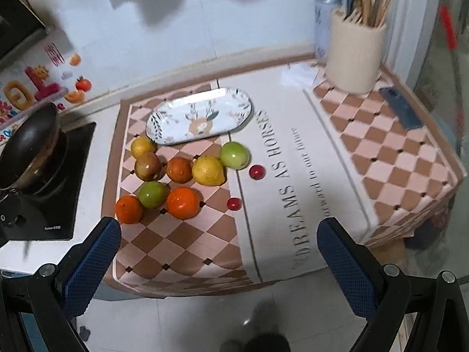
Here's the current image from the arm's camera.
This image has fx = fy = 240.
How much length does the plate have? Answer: 11.0 in, roughly.
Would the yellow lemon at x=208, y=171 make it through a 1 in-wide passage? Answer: no
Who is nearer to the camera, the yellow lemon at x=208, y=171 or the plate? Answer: The yellow lemon is nearer.
